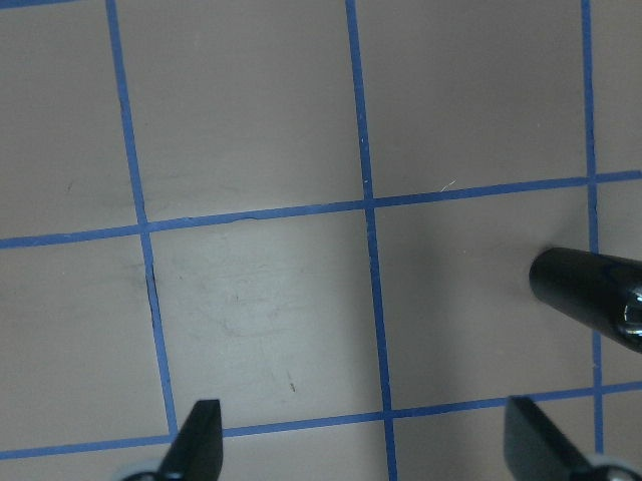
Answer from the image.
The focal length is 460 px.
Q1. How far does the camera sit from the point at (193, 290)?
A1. 50.1 cm

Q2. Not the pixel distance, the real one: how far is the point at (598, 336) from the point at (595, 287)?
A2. 16.9 cm

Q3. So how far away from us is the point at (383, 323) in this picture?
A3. 51.0 cm

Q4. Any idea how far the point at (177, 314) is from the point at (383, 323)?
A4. 22.5 cm

